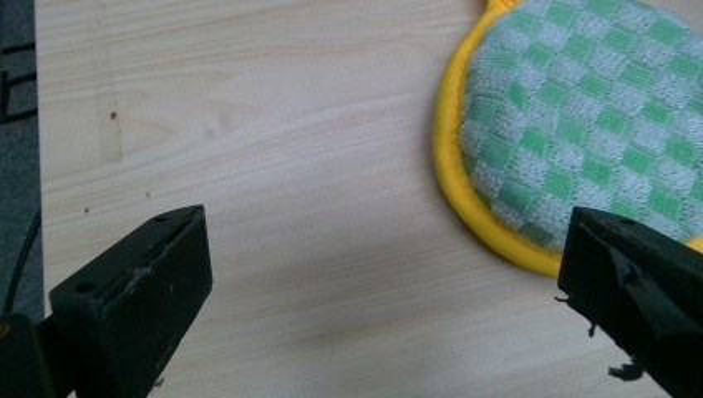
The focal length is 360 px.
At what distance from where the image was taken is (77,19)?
0.17m

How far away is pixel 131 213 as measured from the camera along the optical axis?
0.496ft

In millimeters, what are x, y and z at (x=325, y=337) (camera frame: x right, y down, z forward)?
(-9, 54, 139)

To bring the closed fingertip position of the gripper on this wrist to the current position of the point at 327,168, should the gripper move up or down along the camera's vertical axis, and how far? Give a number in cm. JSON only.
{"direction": "up", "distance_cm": 2.0}

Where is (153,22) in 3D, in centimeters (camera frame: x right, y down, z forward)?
(-9.6, -8.6, 17.4)

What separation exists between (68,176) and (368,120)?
0.439 ft

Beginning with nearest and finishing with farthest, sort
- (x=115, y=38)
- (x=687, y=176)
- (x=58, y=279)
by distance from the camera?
(x=687, y=176)
(x=58, y=279)
(x=115, y=38)

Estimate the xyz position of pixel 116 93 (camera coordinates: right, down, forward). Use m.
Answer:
(-0.108, -0.049, 0.165)

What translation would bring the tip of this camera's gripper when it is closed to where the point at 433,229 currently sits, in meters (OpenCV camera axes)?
(0.024, 0.006, 0.037)

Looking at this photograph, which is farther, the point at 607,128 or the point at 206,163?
the point at 206,163

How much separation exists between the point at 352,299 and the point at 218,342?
0.06 m

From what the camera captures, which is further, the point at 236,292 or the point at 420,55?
the point at 420,55

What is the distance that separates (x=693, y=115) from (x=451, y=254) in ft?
0.32

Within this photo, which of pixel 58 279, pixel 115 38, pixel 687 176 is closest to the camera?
pixel 687 176

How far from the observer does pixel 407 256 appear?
0.15 metres

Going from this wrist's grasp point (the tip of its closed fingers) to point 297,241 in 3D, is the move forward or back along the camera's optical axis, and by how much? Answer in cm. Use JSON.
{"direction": "forward", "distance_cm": 3.6}

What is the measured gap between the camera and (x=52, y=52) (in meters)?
0.17

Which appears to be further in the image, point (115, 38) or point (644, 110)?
point (115, 38)

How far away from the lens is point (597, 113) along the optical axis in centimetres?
12.9

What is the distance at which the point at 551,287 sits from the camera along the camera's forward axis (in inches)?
5.63

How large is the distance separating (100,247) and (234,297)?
0.06 meters

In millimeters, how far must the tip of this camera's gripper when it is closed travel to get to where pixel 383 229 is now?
37

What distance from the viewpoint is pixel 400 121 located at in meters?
0.16

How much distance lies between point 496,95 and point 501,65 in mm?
13

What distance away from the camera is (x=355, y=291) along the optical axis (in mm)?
143

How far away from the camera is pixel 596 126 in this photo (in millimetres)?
128

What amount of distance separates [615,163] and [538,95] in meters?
0.04
